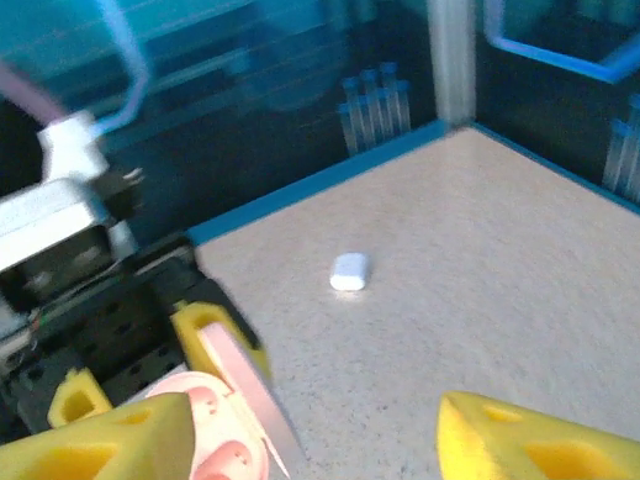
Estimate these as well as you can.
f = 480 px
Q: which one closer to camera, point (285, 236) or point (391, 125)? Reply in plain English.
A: The nearer to the camera, of point (285, 236) and point (391, 125), is point (285, 236).
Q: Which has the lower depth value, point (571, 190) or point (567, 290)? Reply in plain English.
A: In this photo, of point (571, 190) and point (567, 290), the one closer to the camera is point (567, 290).
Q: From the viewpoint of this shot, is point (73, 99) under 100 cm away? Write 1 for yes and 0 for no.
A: 1
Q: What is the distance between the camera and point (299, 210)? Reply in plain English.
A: The distance from the camera to point (299, 210) is 78 cm.
